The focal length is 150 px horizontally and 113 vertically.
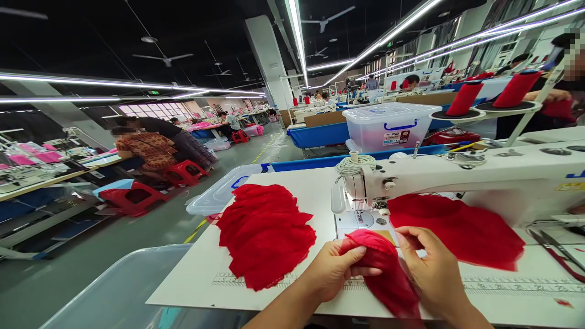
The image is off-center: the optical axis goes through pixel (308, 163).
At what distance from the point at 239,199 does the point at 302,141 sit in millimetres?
1469

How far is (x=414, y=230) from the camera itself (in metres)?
0.249

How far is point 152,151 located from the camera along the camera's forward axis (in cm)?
241.2

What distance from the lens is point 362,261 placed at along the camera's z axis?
9.87 inches

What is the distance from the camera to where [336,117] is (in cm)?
178.8

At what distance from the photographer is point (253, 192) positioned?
432 millimetres

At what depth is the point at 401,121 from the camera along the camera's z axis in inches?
29.67

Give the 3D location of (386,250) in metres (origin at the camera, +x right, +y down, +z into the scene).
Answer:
(0.130, 0.193, 0.242)

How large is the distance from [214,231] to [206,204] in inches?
18.68

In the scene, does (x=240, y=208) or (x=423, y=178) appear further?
(x=240, y=208)

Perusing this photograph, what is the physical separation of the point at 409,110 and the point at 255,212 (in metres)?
0.995

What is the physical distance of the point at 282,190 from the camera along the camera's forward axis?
463mm

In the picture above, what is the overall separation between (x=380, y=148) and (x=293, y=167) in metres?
0.564

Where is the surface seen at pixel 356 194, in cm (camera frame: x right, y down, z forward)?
(9.1, 7.9, 27.9)

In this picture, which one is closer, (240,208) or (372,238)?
(372,238)

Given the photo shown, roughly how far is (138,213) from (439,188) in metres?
3.196

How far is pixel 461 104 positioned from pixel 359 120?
0.480 metres

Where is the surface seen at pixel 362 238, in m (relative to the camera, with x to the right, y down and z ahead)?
(0.096, 0.177, 0.258)

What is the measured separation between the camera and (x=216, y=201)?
2.638 feet

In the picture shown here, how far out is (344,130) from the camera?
6.272 feet
